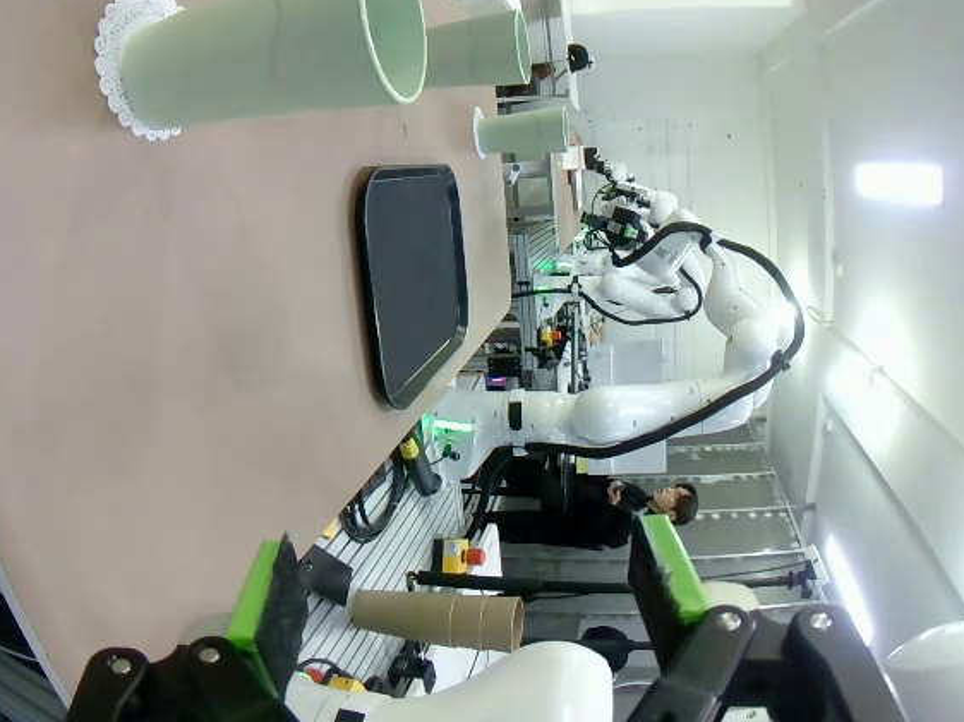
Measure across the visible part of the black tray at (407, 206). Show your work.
Physical span ≈ 26.6 cm
Opposite edges: (403, 167), (423, 390)
Span in pixels = √((423 - 403)² + (390 - 167)²) = 224 px
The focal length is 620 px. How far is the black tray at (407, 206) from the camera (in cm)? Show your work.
Depth = focal length · physical span / span in pixels = 620 · 26.6 / 224 = 73.6 cm
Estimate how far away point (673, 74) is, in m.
4.188
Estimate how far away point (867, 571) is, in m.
2.991
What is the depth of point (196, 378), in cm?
36.5
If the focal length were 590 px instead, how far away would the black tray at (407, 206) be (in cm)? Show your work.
Depth = focal length · physical span / span in pixels = 590 · 26.6 / 224 = 70.1 cm
